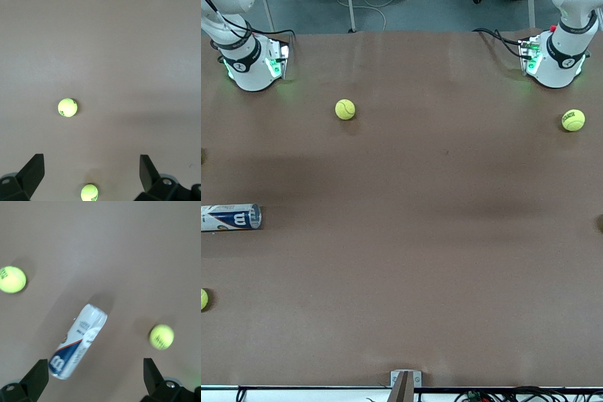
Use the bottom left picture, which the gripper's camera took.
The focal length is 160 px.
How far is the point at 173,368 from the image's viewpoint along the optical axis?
561 millimetres

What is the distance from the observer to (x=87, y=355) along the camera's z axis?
519 mm

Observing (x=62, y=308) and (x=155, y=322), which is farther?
(x=155, y=322)

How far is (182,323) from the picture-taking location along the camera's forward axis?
0.537m

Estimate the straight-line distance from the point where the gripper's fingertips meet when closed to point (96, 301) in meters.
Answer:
0.337

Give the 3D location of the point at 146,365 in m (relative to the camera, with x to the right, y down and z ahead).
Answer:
(0.039, 0.054, 0.135)

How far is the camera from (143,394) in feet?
1.849

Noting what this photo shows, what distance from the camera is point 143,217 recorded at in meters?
0.471

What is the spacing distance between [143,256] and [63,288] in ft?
0.849

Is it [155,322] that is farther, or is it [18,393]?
[155,322]

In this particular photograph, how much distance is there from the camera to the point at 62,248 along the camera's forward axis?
1.513ft

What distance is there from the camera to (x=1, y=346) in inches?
19.11

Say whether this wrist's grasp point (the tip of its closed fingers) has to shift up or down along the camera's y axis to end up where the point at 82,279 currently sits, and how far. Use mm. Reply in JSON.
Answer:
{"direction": "up", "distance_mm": 126}

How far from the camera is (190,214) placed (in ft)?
1.587

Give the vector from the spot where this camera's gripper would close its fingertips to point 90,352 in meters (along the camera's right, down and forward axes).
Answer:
(-0.026, 0.101, 0.355)

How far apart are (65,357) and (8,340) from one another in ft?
0.611

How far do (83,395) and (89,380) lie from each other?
5.4 centimetres

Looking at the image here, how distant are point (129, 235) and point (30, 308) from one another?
1.179 ft

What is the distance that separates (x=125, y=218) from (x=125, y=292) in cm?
21.6

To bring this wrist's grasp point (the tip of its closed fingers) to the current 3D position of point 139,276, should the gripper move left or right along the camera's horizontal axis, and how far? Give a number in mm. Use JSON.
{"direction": "right", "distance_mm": 126}

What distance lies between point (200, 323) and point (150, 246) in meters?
0.318

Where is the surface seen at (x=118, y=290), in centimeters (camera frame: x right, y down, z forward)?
(5.4, -3.4, 49.7)

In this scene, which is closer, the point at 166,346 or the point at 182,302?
the point at 166,346

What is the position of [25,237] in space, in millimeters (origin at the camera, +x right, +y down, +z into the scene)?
(-204, -174, 447)

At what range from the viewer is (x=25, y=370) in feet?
1.655

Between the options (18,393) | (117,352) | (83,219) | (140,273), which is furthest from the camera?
(117,352)

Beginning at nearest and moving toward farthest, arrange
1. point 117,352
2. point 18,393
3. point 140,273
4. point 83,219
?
1. point 18,393
2. point 83,219
3. point 140,273
4. point 117,352
